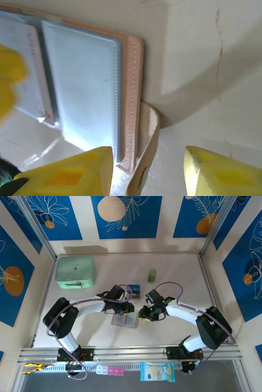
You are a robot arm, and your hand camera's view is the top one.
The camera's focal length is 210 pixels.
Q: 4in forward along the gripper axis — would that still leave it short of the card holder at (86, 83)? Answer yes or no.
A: no
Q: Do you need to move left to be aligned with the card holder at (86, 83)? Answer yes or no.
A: yes
